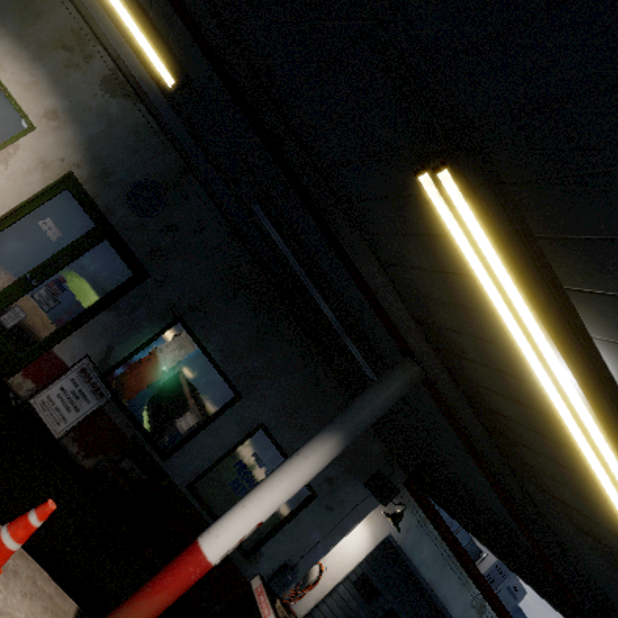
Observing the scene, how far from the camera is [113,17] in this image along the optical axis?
6456 mm

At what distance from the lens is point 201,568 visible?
4.47 metres

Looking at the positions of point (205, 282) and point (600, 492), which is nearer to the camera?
point (600, 492)

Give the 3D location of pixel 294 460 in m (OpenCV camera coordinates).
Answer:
(-0.15, 1.33, 4.70)

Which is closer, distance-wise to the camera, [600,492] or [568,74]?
[568,74]

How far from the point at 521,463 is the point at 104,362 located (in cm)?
575

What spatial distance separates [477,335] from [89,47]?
6678 millimetres

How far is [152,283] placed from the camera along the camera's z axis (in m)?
7.66

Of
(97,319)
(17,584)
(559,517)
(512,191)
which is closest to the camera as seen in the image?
(512,191)

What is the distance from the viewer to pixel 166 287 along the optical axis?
774 centimetres

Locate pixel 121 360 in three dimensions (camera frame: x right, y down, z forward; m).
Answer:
(-2.91, 0.76, 7.66)

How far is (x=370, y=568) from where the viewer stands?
439 inches

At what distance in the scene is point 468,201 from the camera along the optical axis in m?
2.64

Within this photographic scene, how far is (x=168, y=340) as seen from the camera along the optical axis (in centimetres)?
794

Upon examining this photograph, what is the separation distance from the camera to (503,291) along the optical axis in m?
3.00

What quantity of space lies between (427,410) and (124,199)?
17.2ft

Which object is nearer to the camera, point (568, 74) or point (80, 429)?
point (568, 74)

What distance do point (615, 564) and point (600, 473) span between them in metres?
2.09

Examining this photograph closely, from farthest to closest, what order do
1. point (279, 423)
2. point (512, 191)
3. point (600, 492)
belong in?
point (279, 423), point (600, 492), point (512, 191)

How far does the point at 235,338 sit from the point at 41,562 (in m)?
3.95

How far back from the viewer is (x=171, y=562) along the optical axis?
14.8 ft

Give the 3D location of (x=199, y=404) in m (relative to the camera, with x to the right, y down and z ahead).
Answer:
(-1.82, 1.51, 8.28)

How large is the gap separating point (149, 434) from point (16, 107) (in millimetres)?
5302
